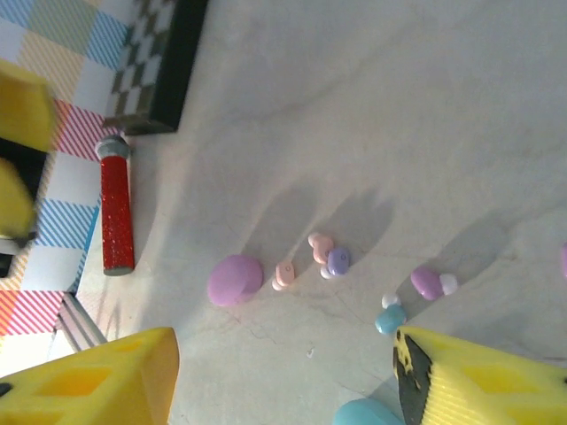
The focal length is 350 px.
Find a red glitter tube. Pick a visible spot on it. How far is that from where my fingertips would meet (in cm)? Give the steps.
Where the fingertips would meet: pixel (284, 344), depth ≈ 9.3 cm
Red glitter tube: pixel (112, 150), depth ≈ 54.5 cm
Ahead = object depth - fingertip depth = 54.5 - 9.3 = 45.2 cm
Right of the fingertips ≈ -26.3 cm
Down from the fingertips ≈ -13.5 cm
Straight-line distance = sqrt(ahead^2 + right^2 + down^2) = sqrt(45.2^2 + (-26.3)^2 + (-13.5)^2) = 54.0 cm
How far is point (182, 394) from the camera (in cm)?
37.6
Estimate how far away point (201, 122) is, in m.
0.450
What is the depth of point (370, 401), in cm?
22.7
